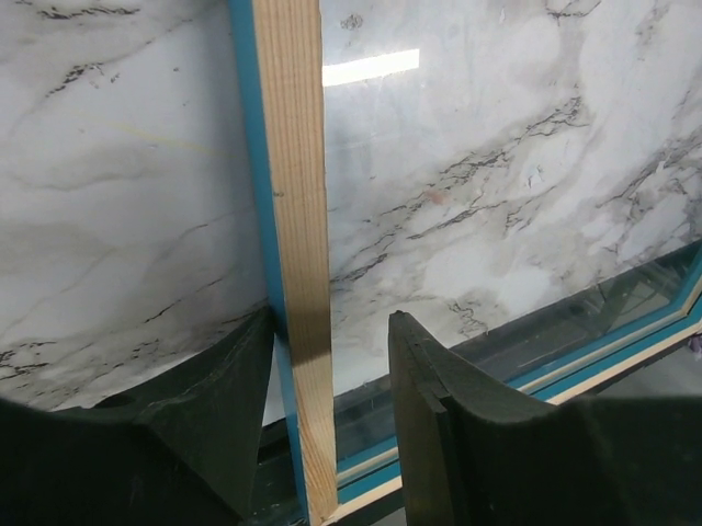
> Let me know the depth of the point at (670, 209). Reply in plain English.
It's about 25.0 cm away.
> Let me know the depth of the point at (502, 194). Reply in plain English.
It's about 17.4 cm away.
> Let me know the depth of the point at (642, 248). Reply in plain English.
It's about 26.1 cm away.
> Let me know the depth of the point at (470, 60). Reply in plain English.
It's about 13.3 cm away.
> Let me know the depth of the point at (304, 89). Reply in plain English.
It's about 9.9 cm away.
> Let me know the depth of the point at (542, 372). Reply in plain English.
It's about 28.5 cm away.
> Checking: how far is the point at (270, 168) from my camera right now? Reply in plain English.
It's roughly 10.5 cm from the lens.
